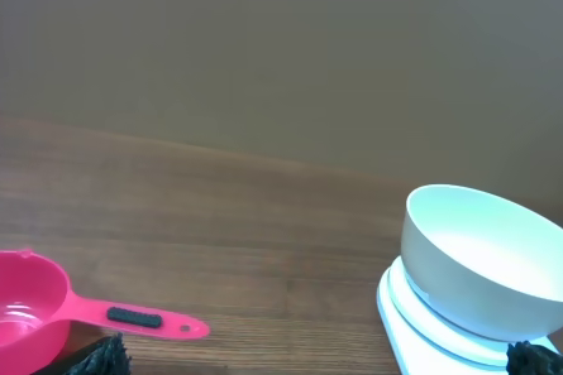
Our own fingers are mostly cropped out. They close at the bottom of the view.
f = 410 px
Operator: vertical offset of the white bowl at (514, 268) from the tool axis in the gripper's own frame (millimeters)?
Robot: down: 149 mm
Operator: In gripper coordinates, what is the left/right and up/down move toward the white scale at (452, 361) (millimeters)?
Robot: right: 95 mm, down: 165 mm
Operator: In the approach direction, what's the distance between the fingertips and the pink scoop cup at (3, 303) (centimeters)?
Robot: 15.1 cm
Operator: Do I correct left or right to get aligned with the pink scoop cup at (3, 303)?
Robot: left
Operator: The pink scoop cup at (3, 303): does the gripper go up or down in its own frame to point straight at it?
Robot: down
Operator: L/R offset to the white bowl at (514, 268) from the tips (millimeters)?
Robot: right: 182 mm
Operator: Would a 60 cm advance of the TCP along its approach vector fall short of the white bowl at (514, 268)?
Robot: no
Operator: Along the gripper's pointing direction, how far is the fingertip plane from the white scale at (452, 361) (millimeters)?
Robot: 162 mm
